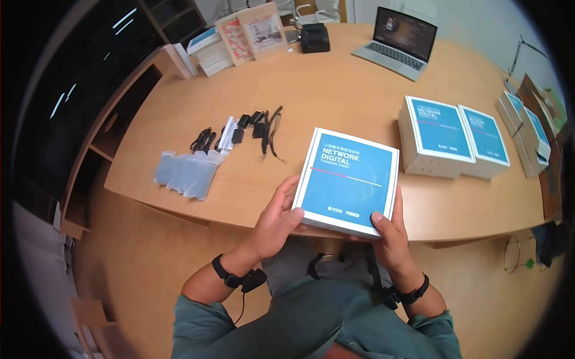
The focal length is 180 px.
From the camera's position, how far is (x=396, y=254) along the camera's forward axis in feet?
0.843

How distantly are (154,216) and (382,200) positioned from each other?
187.4cm

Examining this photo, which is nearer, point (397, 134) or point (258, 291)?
point (397, 134)

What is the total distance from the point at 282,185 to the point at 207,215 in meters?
0.286

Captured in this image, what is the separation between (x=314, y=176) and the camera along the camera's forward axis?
32.0 cm

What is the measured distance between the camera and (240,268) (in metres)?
0.307

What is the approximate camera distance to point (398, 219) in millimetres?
285

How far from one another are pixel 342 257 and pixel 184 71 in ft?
4.810

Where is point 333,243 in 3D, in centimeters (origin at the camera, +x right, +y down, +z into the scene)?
(25.0, 37.9, 107.0)

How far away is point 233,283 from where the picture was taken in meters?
0.325

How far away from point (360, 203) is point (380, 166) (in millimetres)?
81

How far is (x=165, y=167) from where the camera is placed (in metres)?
0.506

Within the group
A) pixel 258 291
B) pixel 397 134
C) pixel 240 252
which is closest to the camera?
pixel 240 252

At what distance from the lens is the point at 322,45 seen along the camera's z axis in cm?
64.7

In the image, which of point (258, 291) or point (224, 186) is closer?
point (224, 186)

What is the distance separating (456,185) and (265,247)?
494 millimetres

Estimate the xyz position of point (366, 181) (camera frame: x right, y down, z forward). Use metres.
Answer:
(0.130, 0.000, 0.308)

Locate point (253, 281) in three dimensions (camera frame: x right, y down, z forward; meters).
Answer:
(-0.083, 0.209, 0.339)

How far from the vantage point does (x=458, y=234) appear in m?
0.352

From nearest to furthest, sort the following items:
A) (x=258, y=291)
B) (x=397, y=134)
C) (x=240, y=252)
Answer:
(x=240, y=252), (x=397, y=134), (x=258, y=291)

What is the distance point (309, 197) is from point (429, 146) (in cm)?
28.2

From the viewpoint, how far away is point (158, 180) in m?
0.505

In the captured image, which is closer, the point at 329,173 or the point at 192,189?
the point at 329,173
